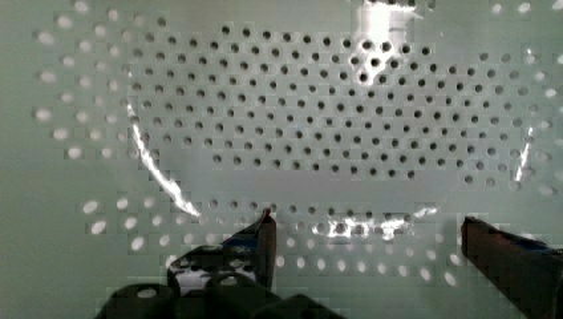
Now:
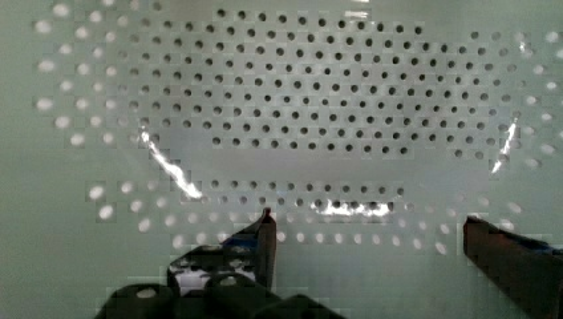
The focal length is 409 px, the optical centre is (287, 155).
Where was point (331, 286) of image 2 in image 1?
out of view
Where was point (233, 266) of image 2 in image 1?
on the gripper
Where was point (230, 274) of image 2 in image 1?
on the gripper
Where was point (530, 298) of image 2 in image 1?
on the gripper
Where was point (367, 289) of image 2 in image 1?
out of view
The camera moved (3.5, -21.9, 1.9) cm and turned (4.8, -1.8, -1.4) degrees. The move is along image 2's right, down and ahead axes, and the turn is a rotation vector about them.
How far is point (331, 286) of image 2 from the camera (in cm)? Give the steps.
In image 1: out of view, so can't triangulate
Estimated depth ≈ 18.8 cm
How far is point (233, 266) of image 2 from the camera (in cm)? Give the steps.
In image 1: it moves with the camera, so can't triangulate
Estimated depth ≈ 11.4 cm
